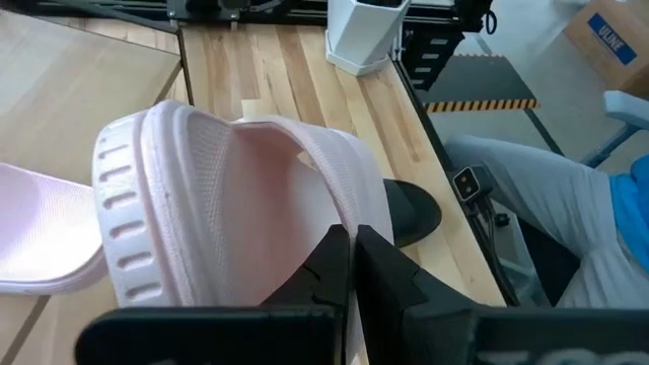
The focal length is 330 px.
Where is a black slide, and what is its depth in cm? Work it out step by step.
Position in the image: (416, 212)
Edges: (410, 184), (420, 239)
Size in the image = √((420 - 410)² + (239 - 184)²) = 56 px
True size ≈ 8.1 cm
Distance = focal length · true size / size in the image = 330 · 8.1 / 56 = 47.7 cm
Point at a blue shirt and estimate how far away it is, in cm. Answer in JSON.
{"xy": [630, 184], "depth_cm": 79.2}
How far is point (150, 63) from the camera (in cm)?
35.5
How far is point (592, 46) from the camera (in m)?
2.664
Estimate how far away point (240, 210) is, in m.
0.127
